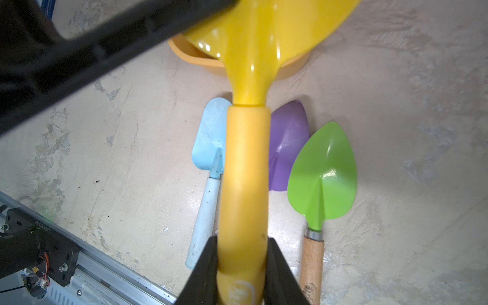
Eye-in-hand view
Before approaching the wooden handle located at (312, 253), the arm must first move 7.7 cm right and 8.7 cm down.
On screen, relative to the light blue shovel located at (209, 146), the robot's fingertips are lower.
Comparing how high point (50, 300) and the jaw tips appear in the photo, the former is lower.
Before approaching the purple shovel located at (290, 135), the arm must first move 5.8 cm right and 1.2 cm up.
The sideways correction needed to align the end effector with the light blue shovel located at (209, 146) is 4.5 cm left.
